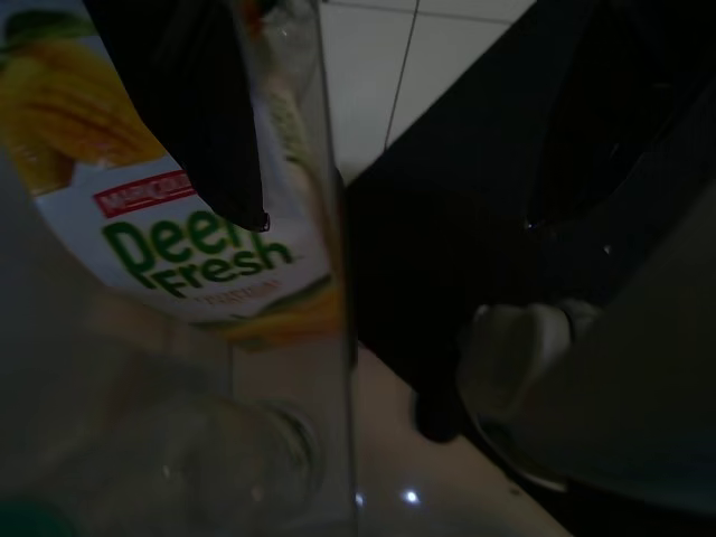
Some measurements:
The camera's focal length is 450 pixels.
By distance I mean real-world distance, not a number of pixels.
- Work out how far the point at column 536, row 520 is from the point at column 454, row 107.
- about 60.6 centimetres
- Distance of the point at column 187, row 35 relative to the point at column 215, row 52?
- about 0.7 centimetres
- distance camera the point at column 215, row 52
- about 7.2 centimetres
- What's the depth of the point at column 187, row 35 in this frame?
- about 6.6 centimetres
- What's the straight distance from the point at column 191, row 308 over to the point at column 267, row 299?
- about 2.9 centimetres
